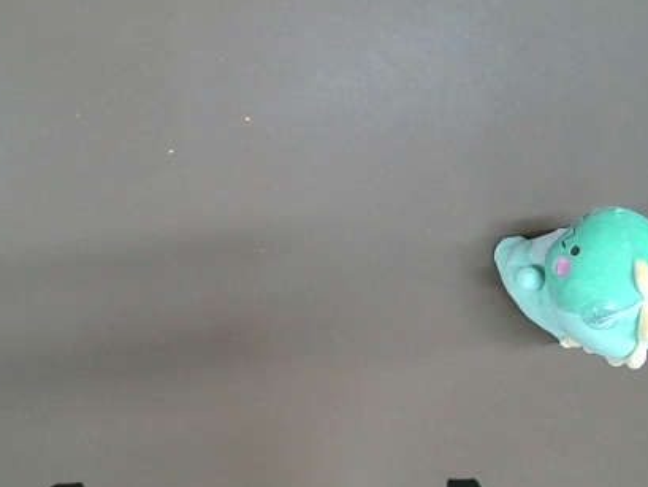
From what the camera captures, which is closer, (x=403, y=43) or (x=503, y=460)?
(x=403, y=43)

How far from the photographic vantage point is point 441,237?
644 millimetres

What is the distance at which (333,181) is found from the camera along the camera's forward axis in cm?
63.0

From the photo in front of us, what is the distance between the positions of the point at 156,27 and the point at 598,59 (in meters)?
0.436

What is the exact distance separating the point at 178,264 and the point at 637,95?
497mm

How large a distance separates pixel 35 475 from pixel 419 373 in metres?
0.448

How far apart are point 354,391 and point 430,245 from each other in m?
0.180

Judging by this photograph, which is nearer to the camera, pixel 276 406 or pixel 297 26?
pixel 297 26

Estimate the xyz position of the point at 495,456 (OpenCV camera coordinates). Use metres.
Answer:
(0.194, 0.242, 0.691)

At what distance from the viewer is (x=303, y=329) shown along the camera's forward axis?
0.656 metres

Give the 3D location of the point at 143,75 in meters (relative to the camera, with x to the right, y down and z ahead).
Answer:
(-0.178, -0.165, 0.604)

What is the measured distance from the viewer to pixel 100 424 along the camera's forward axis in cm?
66.6

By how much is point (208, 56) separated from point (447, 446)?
491 mm

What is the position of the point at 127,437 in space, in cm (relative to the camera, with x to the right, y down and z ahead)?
(-22.0, 21.6, 67.0)

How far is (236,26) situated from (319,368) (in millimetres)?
362

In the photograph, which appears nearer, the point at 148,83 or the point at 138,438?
the point at 148,83

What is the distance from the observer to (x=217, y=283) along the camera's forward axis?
0.644 metres

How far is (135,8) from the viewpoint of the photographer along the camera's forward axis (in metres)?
0.593

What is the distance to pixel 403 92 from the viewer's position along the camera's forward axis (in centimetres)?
61.7

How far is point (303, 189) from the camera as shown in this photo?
0.630 metres

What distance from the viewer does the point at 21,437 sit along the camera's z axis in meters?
0.665
